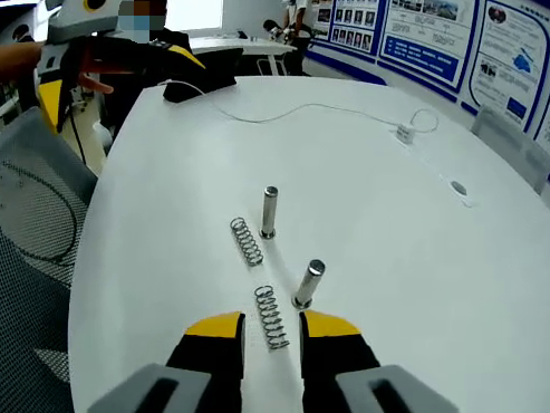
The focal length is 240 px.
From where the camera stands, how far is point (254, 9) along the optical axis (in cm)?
328.0

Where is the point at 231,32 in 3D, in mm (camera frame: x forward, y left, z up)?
(3522, 823, 3284)

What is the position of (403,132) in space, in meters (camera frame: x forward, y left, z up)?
(0.435, -0.277, 0.159)

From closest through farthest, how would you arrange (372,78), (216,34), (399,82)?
1. (399,82)
2. (372,78)
3. (216,34)

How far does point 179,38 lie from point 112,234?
0.90 meters

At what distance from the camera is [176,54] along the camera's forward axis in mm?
180

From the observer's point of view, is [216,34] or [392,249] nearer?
[392,249]

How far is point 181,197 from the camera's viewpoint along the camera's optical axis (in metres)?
0.27

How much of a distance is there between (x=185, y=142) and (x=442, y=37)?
2.48 meters

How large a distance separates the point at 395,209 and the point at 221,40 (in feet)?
9.60

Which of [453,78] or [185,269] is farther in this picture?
[453,78]

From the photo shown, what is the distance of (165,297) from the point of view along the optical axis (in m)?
0.18

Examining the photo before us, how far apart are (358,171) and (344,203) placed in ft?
0.29

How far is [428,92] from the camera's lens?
5.876 ft

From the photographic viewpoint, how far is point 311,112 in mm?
510

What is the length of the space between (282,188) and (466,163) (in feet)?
1.65

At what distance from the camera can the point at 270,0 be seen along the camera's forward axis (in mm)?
3197

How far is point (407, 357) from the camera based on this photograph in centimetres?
14.8

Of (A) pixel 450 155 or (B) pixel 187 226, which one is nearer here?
(B) pixel 187 226

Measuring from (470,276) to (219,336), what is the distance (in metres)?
0.29

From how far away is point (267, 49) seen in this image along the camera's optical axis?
182.0cm

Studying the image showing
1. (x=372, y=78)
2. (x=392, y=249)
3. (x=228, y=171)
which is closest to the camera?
(x=392, y=249)

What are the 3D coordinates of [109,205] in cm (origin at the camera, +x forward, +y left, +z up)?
(24.6, 21.0, 0.0)
